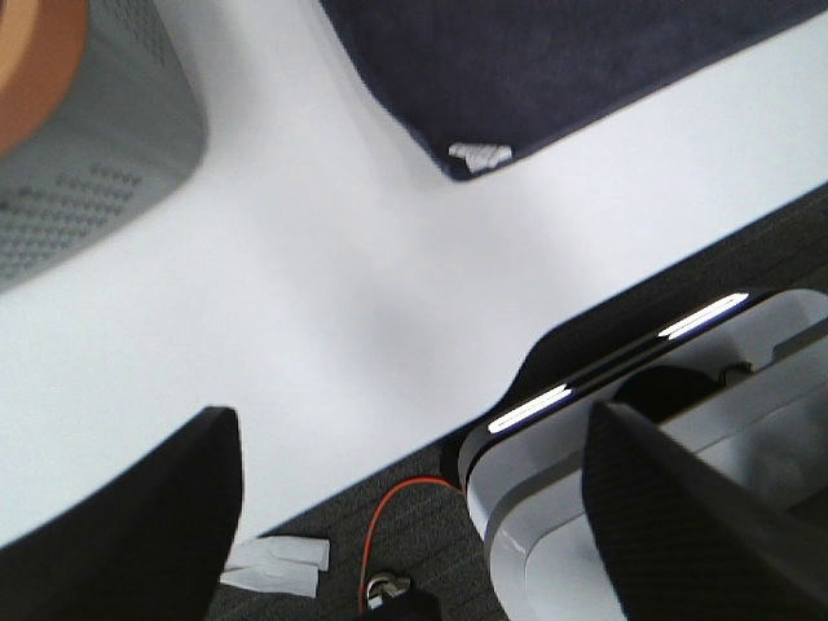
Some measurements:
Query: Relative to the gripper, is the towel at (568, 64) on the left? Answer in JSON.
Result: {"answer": false}
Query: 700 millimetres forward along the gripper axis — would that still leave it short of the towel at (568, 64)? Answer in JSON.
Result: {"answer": false}
